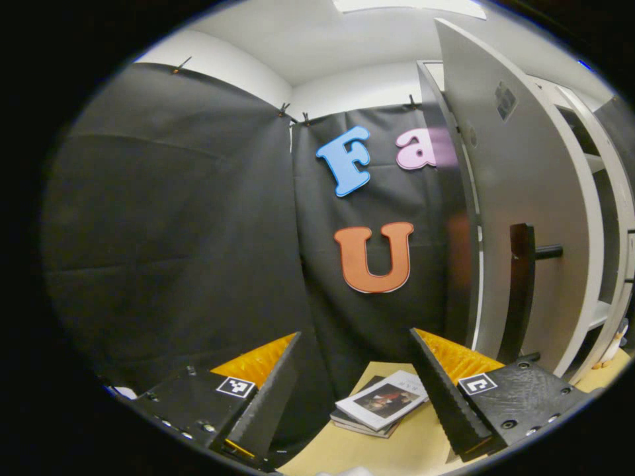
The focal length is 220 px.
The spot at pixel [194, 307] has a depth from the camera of 0.519 m.
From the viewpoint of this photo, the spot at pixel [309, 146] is 0.948 m away.
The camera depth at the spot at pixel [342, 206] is 0.921 m.
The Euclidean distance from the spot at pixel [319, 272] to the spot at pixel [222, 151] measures 0.691 m.
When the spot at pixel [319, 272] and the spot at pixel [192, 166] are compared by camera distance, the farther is the spot at pixel [319, 272].
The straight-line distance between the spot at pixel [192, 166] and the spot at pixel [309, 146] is 0.599 m.
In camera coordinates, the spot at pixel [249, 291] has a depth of 0.680 m.
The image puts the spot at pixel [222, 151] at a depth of 0.619 m.
